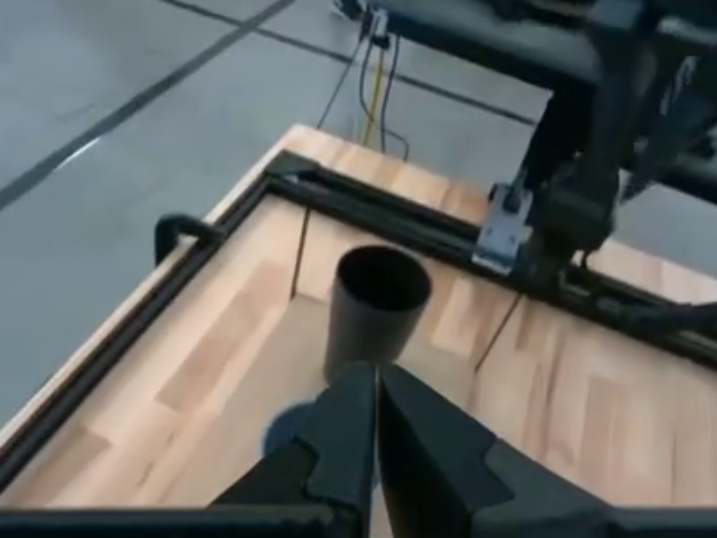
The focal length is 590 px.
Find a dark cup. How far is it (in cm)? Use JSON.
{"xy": [381, 289], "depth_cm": 50.1}
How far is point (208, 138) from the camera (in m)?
2.347
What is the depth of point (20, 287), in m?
1.684
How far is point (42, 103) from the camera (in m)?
2.346
